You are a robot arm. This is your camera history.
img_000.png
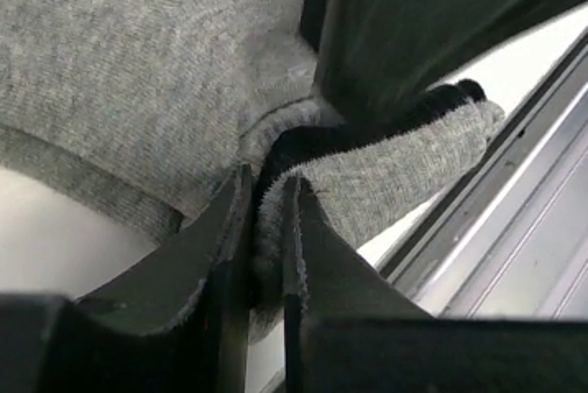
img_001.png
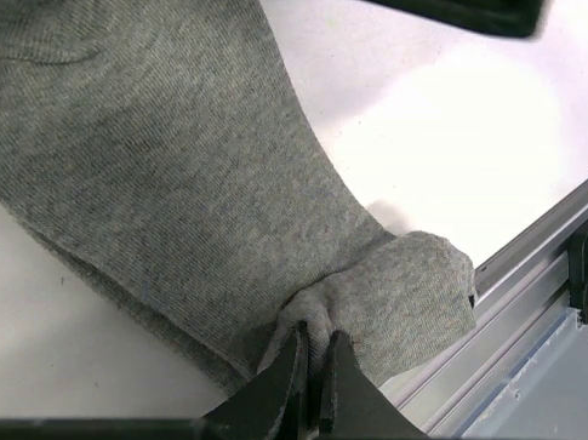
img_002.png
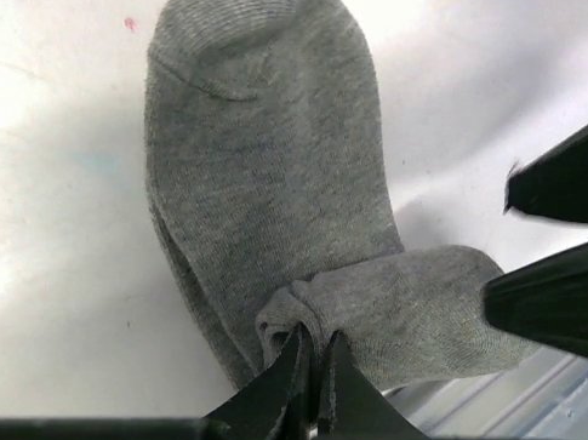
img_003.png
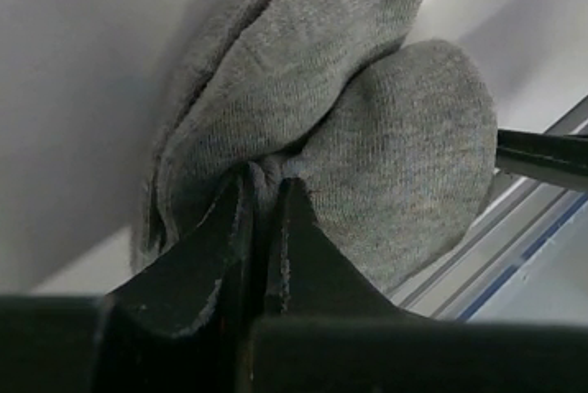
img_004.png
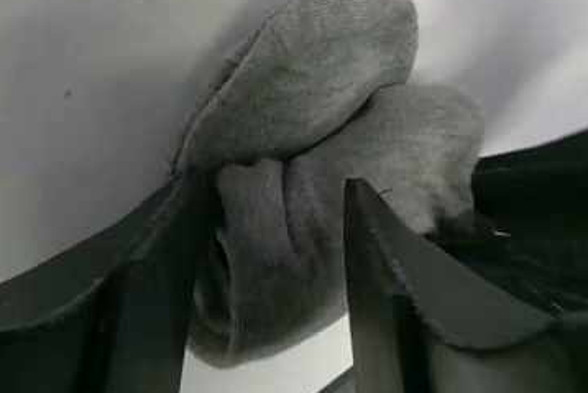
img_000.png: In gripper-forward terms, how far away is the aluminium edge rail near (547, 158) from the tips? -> 5.9 centimeters more.
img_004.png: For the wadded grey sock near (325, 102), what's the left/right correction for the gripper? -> 1.3 centimeters to the right.
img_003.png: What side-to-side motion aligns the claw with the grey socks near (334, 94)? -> For the grey socks near (334, 94): 1.4 centimeters to the right.
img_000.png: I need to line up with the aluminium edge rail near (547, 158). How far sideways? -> 9.8 centimeters to the right, more or less.
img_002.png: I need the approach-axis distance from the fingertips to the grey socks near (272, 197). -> That'd be 4.1 centimeters.
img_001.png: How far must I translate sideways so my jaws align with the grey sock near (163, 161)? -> It comes to 4.2 centimeters to the left.
